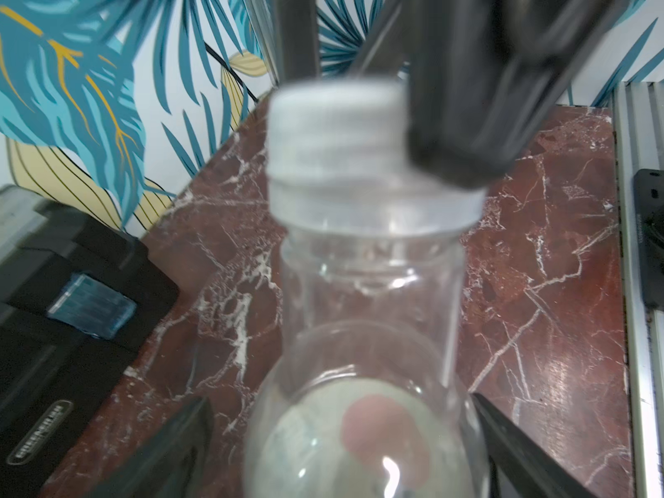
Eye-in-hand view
Question: how far away is the spot at pixel [218, 376] from the camera in this shot
[cm] Reply in plain English.
Answer: About 35.7cm from the camera.

Question: Relative to the camera, is the spot at pixel [498, 209] farther off than the spot at pixel [130, 473]?
Answer: Yes

Question: Judge whether the spot at pixel [181, 325] lies more than 30cm away from the camera.
Answer: Yes

Question: How far is the spot at pixel [498, 209] from the spot at pixel [181, 325]? [cm] Reply in plain English.
Answer: Roughly 48.6cm.

Question: How far is the spot at pixel [98, 174] from me, looking through this camera? [cm] Reply in plain English.
Answer: Roughly 47.6cm from the viewpoint.

Question: Do you think the spot at pixel [239, 196] or the spot at pixel [615, 286] is closer to the camera? Reply in plain English.
Answer: I'd say the spot at pixel [615, 286].

Question: what is distance between the spot at pixel [130, 473] and the spot at pixel [218, 376]
[cm] Reply in plain English.
Answer: Around 32.9cm, point to point.

